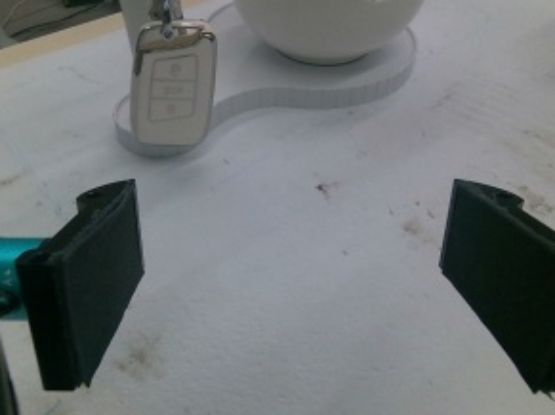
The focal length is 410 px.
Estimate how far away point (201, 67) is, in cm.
19.8
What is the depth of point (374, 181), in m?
0.23
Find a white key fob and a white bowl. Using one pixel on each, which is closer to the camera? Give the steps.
White key fob: at (176, 61), depth ≈ 19.4 cm
White bowl: at (325, 23), depth ≈ 24.3 cm
Depths: 19.4 < 24.3
Answer: white key fob
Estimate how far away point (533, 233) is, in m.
0.08
